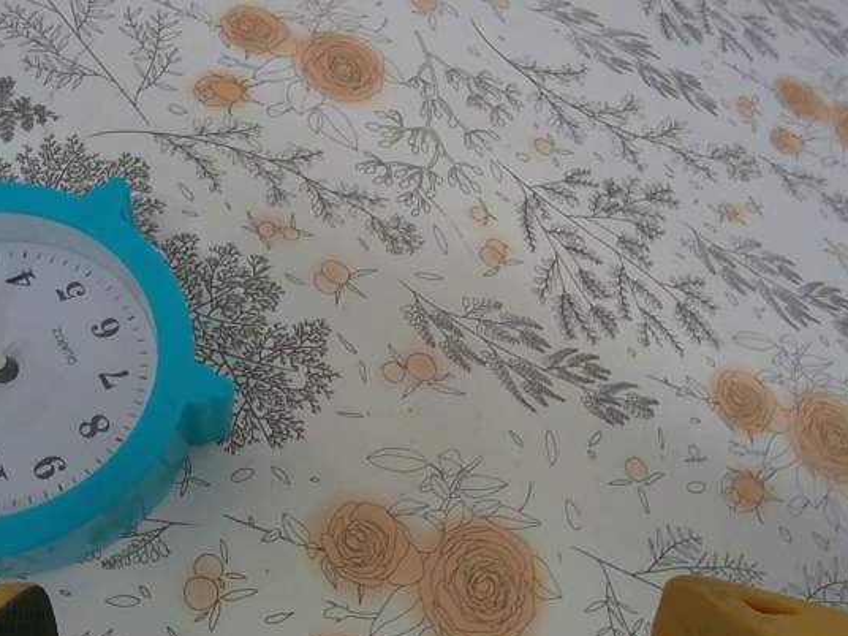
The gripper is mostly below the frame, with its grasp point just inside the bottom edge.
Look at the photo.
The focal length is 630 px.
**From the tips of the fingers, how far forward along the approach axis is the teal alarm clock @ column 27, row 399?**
81 millimetres along the approach axis.

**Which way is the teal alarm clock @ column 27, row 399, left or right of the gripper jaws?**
Left, no doubt.

